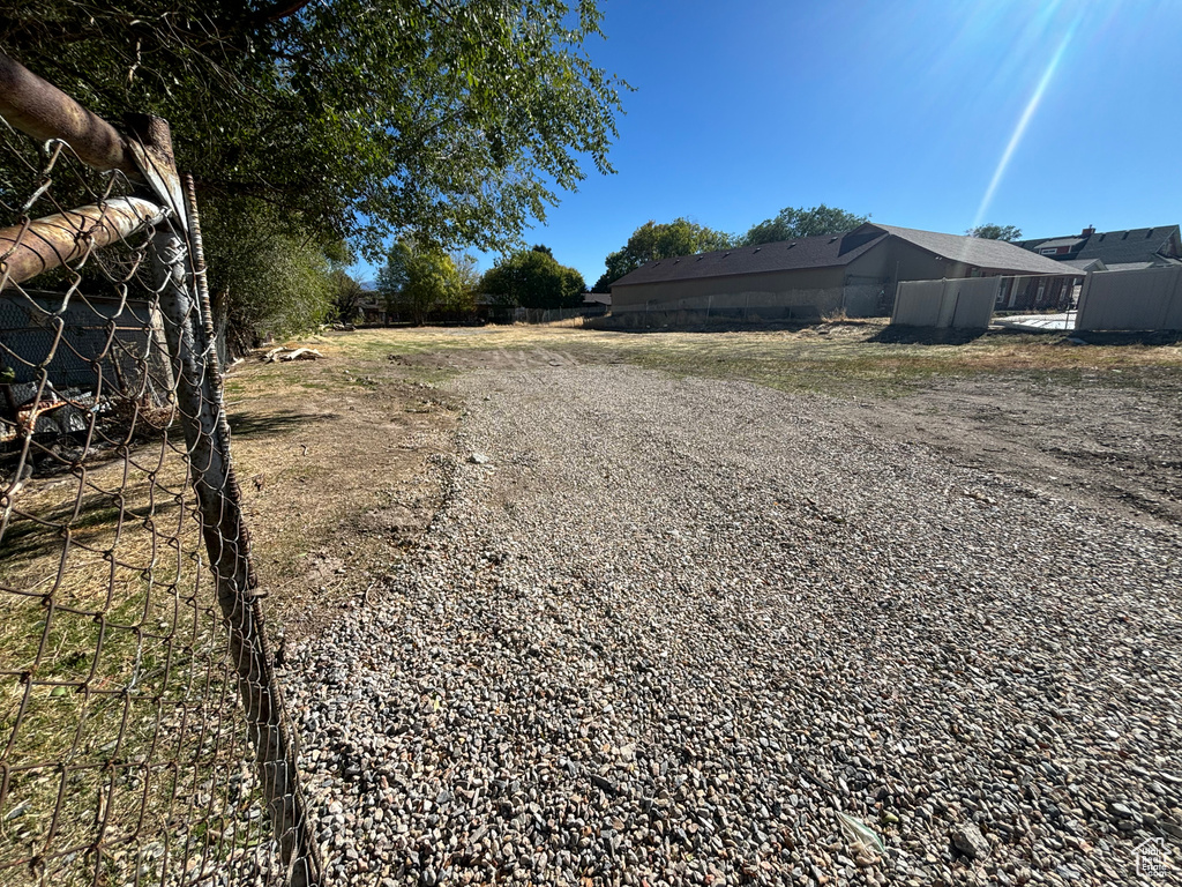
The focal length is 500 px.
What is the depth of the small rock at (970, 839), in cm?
192.4
